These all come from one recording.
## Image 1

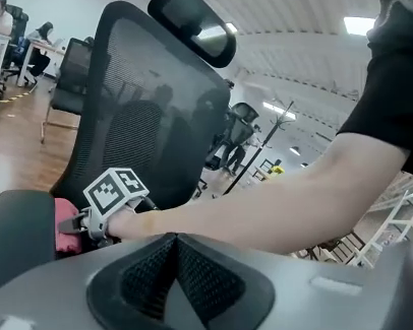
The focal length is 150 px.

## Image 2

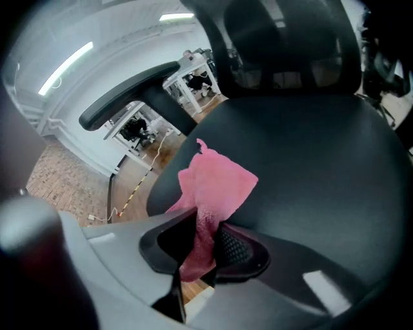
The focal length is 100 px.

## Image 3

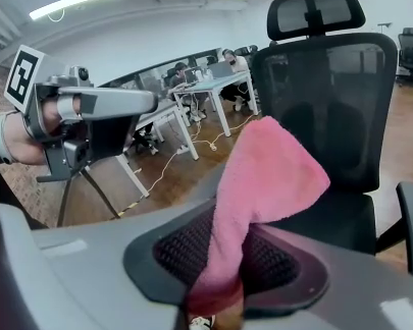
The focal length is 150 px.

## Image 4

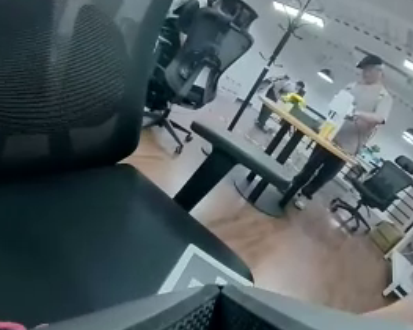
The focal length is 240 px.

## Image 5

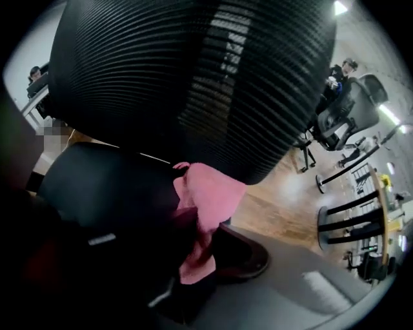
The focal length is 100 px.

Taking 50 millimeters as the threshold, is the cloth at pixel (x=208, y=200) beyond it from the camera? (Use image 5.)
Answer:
yes
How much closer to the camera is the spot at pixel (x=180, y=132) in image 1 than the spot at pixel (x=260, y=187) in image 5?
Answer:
271 millimeters
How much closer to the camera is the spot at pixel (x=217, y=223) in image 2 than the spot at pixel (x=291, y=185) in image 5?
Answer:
657 millimeters
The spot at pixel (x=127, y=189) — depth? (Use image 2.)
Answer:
1377 millimeters
